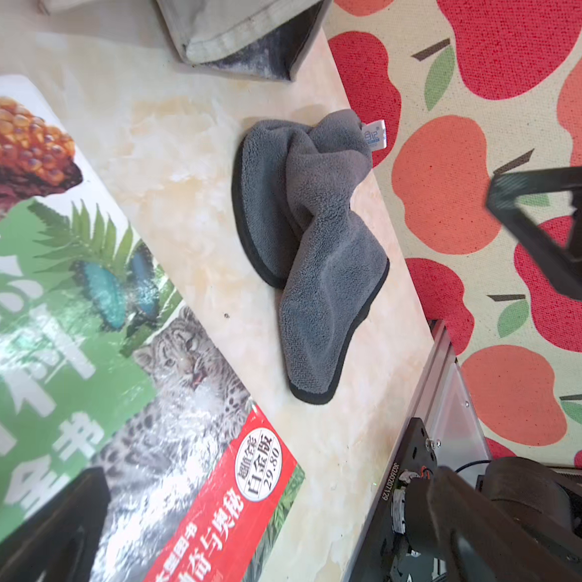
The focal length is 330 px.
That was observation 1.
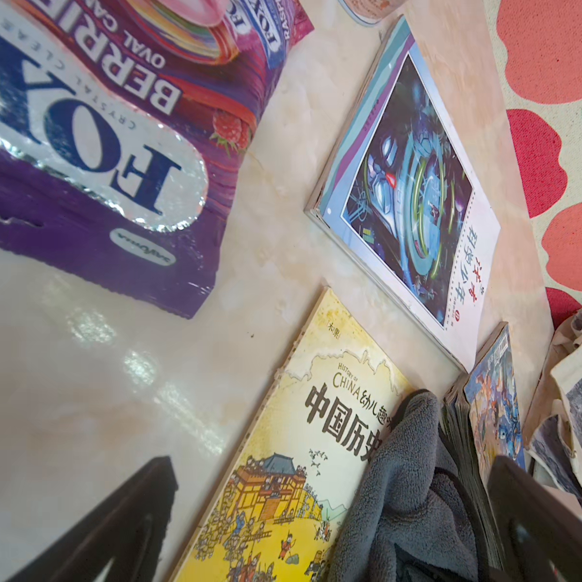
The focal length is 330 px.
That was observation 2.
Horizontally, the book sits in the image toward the right.
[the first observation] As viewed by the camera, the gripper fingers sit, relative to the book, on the right.
